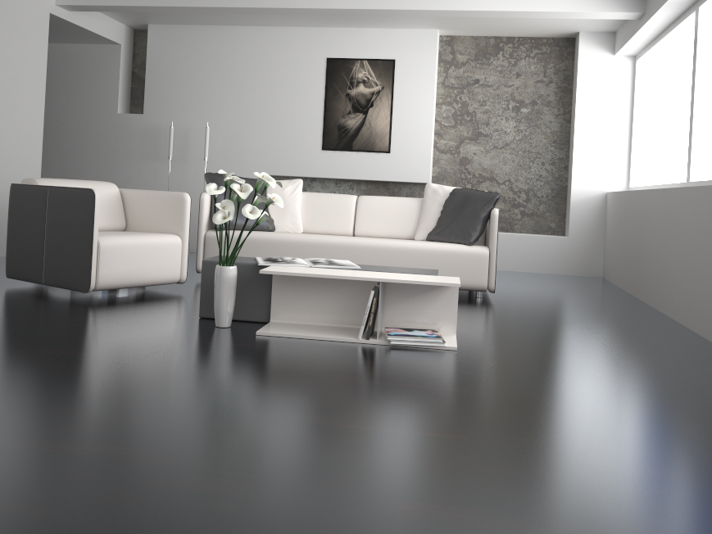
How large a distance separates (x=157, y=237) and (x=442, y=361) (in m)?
2.25

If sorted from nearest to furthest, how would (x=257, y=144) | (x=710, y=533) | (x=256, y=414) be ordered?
(x=710, y=533) < (x=256, y=414) < (x=257, y=144)

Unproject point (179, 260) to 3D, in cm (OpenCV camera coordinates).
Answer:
(-116, -5, 478)

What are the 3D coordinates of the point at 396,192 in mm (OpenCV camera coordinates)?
(443, -820, 7918)

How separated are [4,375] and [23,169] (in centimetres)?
444

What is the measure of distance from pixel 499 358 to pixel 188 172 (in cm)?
550

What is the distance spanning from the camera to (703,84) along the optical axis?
201 inches

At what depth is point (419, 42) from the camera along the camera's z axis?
24.4 feet

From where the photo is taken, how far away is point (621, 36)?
6823 mm

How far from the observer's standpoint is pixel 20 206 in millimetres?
4575

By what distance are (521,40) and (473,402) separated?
590cm

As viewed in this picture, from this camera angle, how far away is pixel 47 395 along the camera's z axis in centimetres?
240

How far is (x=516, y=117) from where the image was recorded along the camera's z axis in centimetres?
764

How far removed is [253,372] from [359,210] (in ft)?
10.5

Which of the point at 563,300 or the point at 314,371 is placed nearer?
the point at 314,371

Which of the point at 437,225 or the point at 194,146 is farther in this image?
the point at 194,146

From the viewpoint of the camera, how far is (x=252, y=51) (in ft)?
25.4

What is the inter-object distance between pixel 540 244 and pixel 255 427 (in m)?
5.73

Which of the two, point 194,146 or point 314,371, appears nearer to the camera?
point 314,371

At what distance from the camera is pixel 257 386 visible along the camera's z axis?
2.64 metres

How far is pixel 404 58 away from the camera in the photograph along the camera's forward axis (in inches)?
295

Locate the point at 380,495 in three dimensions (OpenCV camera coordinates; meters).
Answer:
(0.06, 0.54, 1.77)

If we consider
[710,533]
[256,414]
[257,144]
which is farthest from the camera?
[257,144]
